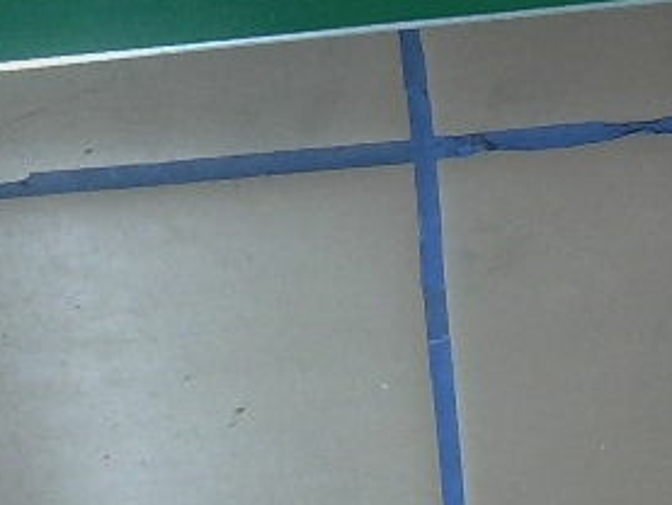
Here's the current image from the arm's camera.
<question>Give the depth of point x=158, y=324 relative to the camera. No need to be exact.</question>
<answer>0.52 meters</answer>
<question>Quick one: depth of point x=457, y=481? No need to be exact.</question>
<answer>0.51 meters</answer>
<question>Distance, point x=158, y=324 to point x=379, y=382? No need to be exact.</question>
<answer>0.10 meters</answer>
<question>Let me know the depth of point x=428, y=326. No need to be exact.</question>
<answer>0.50 meters</answer>
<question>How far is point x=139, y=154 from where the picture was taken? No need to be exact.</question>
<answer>0.51 meters</answer>
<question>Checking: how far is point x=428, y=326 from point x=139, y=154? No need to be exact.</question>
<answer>0.15 meters</answer>
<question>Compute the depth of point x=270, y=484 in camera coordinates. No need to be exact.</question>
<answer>0.53 meters</answer>
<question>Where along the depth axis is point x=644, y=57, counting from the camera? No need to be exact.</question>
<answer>0.47 meters</answer>
